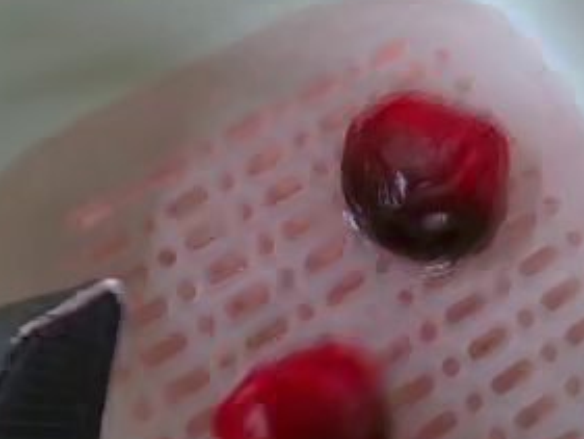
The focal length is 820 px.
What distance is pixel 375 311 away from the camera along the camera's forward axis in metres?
0.161

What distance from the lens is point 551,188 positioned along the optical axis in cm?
16.8

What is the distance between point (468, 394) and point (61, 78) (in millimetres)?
96

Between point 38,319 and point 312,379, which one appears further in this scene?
point 312,379

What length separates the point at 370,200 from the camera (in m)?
0.158

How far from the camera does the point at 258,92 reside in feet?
0.561

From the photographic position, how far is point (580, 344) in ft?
0.517

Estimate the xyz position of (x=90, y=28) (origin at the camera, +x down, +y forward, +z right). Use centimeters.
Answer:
(-3.2, 14.2, -3.4)

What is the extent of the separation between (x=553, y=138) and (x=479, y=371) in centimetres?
5.2

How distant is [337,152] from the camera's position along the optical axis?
16.9cm

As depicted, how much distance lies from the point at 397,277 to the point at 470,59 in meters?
0.050

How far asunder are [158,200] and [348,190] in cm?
3.8

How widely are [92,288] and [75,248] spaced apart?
7.2 centimetres

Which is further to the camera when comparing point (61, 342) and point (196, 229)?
point (196, 229)

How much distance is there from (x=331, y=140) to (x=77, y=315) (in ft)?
0.303

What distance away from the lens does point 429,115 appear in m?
0.158

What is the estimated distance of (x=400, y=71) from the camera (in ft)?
0.569

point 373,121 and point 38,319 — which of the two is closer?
point 38,319

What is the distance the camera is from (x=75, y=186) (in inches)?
6.50

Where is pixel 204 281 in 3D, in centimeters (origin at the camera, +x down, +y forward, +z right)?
(1.2, 16.2, -1.7)

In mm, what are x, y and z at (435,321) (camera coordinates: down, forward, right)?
(20, 160, 28)
